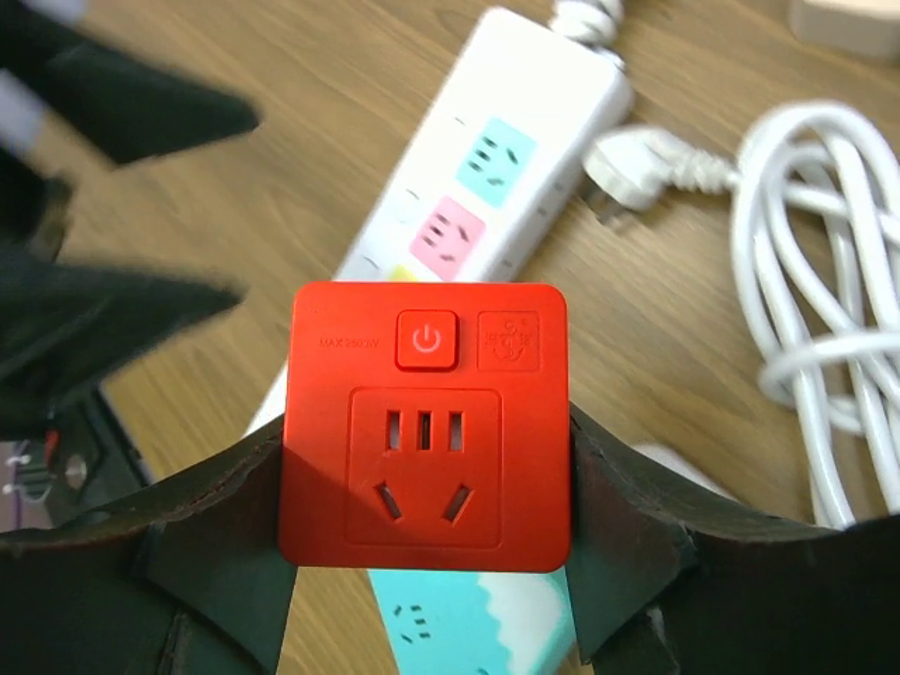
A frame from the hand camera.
Question: How broad is the red plug-in cube located at (426, 418) (mm)? A rough figure will do.
Answer: 57 millimetres

Question: Of the blue power strip located at (452, 622) and the red plug-in cube located at (426, 418), which sits deeper in the scene?
Answer: The blue power strip

Question: The blue power strip located at (452, 622) and the red plug-in cube located at (426, 418): distance (mm)? A rough figure will do.
Answer: 173 millimetres

